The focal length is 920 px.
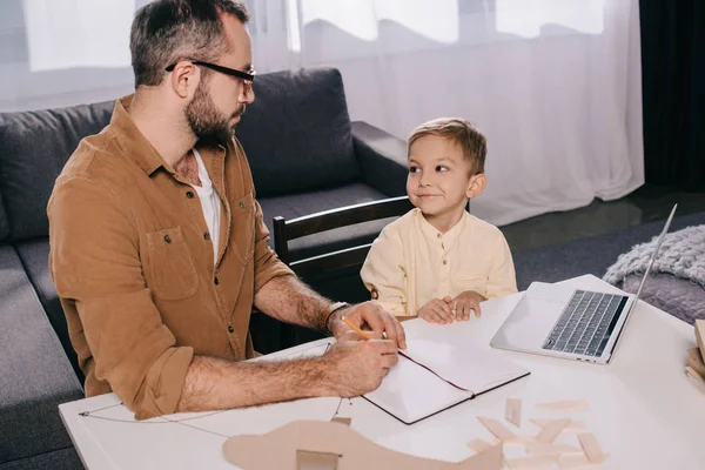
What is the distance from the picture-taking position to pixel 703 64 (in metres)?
4.66

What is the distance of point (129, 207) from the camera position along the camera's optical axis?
1.67 m

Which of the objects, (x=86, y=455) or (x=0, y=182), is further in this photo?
(x=0, y=182)

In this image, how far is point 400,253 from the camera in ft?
6.81

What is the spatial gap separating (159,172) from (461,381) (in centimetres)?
71

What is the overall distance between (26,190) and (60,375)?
111 cm

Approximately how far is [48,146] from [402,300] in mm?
1664

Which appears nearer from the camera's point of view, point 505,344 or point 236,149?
point 505,344

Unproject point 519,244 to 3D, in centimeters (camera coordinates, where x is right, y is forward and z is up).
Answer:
(76, 418, -5)

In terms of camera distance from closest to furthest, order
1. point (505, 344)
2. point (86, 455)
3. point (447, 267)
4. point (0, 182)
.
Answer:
point (86, 455) → point (505, 344) → point (447, 267) → point (0, 182)

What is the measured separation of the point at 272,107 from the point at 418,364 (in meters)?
2.15

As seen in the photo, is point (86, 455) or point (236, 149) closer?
point (86, 455)

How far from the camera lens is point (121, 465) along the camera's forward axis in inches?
52.8

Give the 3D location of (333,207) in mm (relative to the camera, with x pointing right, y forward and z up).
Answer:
(-71, 3400, 102)

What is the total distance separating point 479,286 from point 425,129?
1.21 feet

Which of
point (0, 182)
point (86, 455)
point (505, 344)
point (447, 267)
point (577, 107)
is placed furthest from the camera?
point (577, 107)

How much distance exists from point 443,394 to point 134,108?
83 centimetres

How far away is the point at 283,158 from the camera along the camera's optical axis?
3559 millimetres

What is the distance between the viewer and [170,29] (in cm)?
177

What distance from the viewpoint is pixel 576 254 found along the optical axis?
13.1 feet

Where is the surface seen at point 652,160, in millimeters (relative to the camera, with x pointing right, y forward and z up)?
(1604, 4930, 399)

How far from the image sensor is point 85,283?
1555mm

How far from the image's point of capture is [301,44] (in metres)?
3.93
